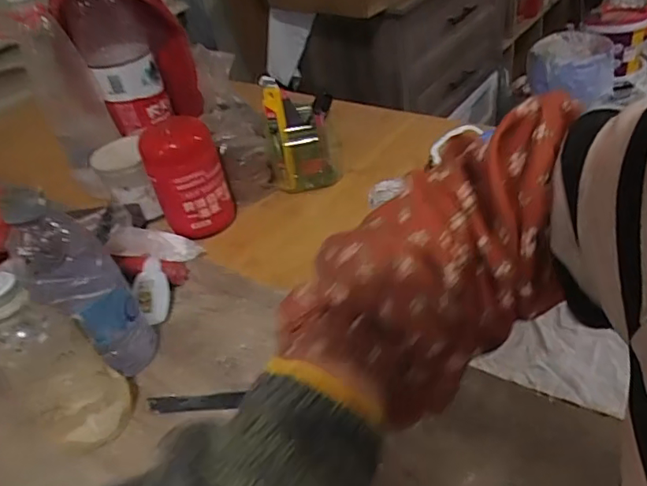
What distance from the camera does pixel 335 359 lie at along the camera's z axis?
22.1 centimetres

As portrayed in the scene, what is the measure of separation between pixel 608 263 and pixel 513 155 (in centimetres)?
7.1

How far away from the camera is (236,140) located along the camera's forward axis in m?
0.711

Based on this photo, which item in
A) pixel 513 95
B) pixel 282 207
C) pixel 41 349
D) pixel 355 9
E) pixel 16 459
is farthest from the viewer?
pixel 513 95

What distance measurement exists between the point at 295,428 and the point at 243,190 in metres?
0.562

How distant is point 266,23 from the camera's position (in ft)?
5.591

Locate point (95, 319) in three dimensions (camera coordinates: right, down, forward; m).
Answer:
(-0.191, 0.064, 0.465)

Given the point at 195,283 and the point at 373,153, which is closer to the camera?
the point at 195,283

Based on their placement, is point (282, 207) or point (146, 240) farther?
point (282, 207)

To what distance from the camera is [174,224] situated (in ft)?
2.224

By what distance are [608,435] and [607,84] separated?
5.283 ft

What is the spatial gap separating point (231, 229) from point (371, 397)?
49.5 centimetres

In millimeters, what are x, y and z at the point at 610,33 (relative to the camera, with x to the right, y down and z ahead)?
(1046, -764, 1870)

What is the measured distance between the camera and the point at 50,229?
43.7 centimetres

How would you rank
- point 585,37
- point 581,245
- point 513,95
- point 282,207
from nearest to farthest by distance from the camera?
1. point 581,245
2. point 282,207
3. point 585,37
4. point 513,95

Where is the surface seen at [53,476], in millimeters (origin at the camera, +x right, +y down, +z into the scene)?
(-216, 188, 446)

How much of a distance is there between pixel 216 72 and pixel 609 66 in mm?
1393

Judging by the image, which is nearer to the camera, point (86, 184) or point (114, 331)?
point (114, 331)

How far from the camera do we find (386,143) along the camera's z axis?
83.7 cm

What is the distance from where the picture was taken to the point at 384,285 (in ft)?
0.774

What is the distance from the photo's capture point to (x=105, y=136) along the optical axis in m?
0.820

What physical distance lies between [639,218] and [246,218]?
53.9cm

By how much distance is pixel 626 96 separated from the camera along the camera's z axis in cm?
187.0
